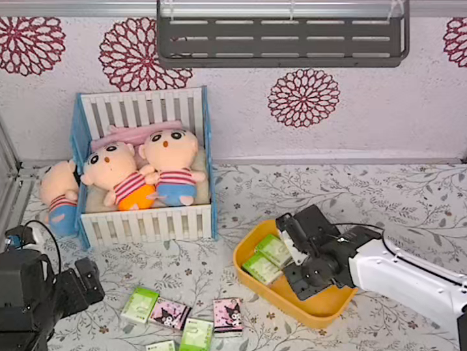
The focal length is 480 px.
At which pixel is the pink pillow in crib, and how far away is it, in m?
(133, 134), 1.152 m
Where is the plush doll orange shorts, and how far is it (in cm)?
(115, 170), 103.7 cm
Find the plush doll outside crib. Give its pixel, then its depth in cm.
(58, 181), 108.6 cm
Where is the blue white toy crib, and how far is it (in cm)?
(142, 158), 107.0 cm
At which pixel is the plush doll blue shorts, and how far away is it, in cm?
(170, 156), 104.9 cm
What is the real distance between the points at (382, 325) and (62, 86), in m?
0.867
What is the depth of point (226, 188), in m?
1.197
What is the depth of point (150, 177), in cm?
105.0
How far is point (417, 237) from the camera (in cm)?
109.9
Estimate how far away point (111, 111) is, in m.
1.121
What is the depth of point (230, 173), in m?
1.227
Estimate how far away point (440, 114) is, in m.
1.179
